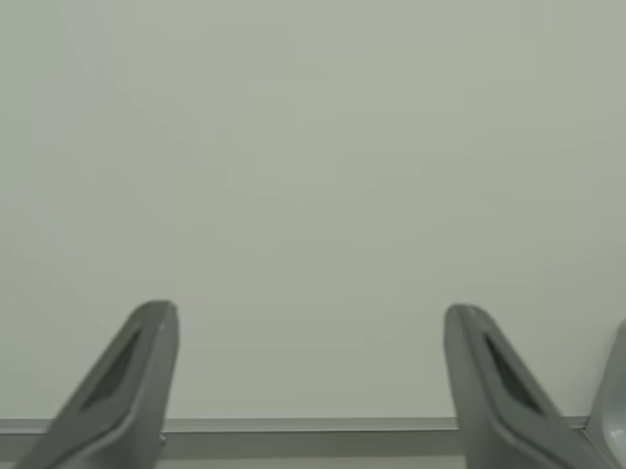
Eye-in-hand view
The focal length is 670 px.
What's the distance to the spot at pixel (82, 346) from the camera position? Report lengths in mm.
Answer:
roughly 709mm
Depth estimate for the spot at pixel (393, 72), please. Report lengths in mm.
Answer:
roughly 654mm
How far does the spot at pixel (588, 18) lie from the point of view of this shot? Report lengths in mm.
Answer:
roughly 667mm
